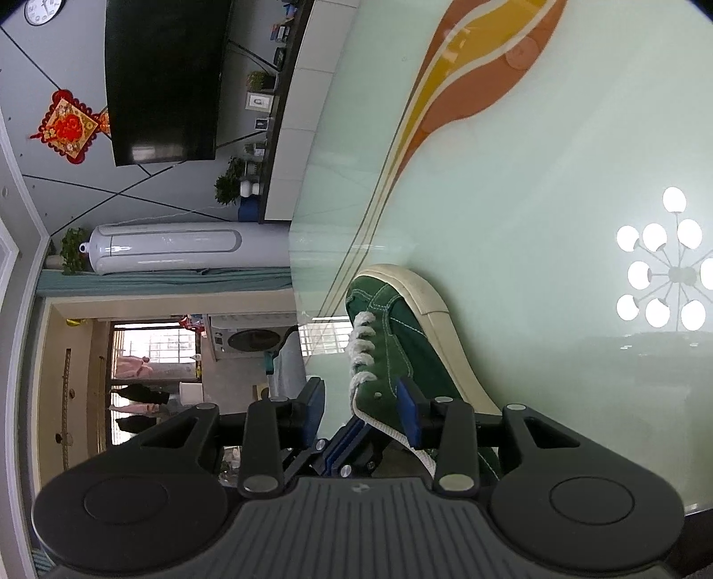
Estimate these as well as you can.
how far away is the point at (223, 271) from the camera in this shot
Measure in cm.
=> About 251.3 cm.
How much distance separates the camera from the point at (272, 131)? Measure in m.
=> That's 1.725 m.
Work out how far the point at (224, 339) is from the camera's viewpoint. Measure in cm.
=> About 304.4 cm.
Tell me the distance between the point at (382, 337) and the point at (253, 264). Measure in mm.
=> approx 2385 mm
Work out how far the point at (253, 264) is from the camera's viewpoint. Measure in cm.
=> The depth is 245.5 cm.
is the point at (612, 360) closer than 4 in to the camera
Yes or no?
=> no
